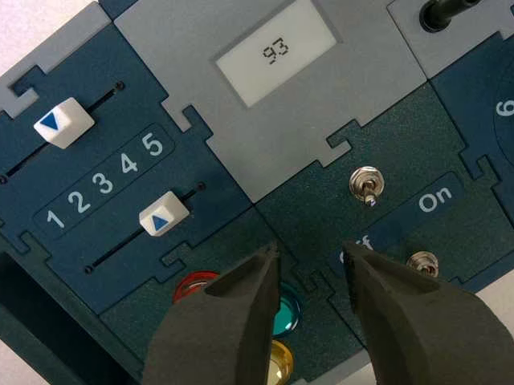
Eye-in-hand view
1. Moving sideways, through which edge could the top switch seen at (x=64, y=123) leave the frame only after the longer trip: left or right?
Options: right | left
right
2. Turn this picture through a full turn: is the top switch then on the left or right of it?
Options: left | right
left
